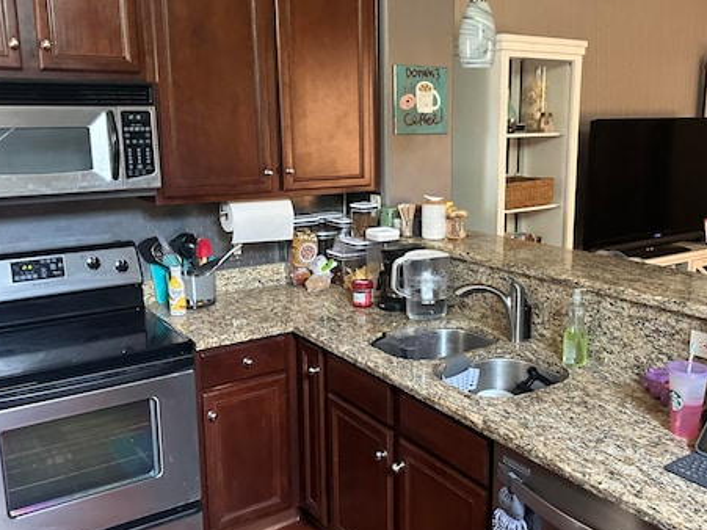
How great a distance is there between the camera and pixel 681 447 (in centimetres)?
153

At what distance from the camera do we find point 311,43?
8.78 feet

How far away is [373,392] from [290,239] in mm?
967

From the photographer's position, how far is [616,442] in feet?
5.14

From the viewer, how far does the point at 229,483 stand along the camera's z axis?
2.51 meters

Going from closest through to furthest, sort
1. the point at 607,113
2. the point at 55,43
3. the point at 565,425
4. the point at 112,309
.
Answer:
the point at 565,425, the point at 55,43, the point at 112,309, the point at 607,113

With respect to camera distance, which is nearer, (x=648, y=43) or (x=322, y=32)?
(x=322, y=32)

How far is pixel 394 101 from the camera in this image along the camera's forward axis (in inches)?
114

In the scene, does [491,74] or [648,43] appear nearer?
[491,74]

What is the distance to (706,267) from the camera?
173 inches

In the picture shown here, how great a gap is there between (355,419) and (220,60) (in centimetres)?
136

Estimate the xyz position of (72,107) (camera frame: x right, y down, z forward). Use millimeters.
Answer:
(-871, -493, 2200)

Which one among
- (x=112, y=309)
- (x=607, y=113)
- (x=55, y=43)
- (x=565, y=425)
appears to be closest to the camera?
(x=565, y=425)

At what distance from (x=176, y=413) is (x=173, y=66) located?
1.18 metres

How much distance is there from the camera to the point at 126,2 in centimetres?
230

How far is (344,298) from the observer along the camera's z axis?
9.36 feet

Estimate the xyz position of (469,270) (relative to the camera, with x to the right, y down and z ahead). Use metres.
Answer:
(0.45, 0.02, 2.62)

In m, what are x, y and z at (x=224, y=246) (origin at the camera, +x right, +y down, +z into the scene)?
(-0.54, -0.08, 2.92)

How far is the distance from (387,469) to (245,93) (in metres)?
1.44

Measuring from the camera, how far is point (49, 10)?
2198 mm

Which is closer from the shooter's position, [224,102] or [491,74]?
[224,102]

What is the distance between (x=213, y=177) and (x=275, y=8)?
26.6 inches

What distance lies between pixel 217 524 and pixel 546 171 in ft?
7.76
